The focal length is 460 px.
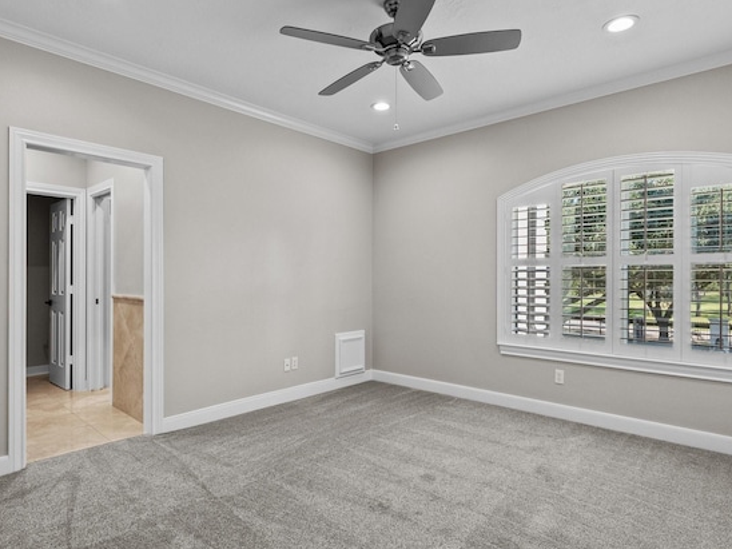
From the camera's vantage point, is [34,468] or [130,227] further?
[130,227]

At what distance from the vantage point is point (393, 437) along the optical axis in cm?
354

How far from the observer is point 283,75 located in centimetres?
355

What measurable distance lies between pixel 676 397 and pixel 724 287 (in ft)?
2.85

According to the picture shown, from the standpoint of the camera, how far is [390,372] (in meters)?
5.28

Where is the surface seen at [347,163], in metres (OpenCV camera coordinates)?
(-0.21, -1.25, 5.21)

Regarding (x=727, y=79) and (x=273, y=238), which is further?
(x=273, y=238)

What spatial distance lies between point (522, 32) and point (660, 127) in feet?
4.70

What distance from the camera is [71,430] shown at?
3.61 meters

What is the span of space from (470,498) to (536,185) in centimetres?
280

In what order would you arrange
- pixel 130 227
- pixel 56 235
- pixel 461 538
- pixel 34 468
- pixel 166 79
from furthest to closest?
1. pixel 56 235
2. pixel 130 227
3. pixel 166 79
4. pixel 34 468
5. pixel 461 538

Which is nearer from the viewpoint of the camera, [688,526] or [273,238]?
[688,526]

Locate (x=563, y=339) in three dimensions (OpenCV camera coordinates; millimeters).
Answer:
(1733, 580, 4089)

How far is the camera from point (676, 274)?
352cm

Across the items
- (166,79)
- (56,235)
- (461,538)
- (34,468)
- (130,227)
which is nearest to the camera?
(461,538)

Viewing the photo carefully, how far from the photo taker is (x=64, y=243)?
501cm

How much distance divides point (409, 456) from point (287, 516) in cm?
110

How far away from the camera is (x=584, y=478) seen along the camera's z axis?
2.87 meters

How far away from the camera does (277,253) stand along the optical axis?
4.42 m

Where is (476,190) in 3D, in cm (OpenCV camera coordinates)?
(109, -83, 461)

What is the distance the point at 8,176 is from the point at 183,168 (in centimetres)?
120

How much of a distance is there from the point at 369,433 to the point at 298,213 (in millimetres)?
2265

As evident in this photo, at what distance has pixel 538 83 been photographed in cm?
376
